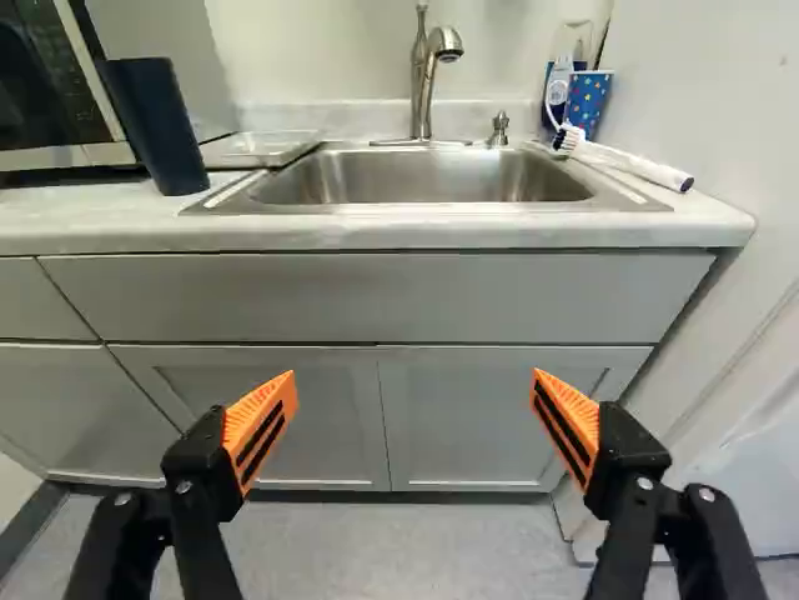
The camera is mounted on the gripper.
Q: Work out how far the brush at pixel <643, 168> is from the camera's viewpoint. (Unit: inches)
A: Roughly 18.5in.
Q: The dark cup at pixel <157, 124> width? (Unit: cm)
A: Roughly 8.5cm.
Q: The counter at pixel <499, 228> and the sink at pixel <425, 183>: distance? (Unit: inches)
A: Roughly 18.3in.
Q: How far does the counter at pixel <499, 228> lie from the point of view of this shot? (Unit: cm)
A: Roughly 35.9cm.
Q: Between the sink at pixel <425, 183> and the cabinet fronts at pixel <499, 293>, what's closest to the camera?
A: The cabinet fronts.
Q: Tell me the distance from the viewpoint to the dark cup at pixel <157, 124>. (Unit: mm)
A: Roughly 398mm.
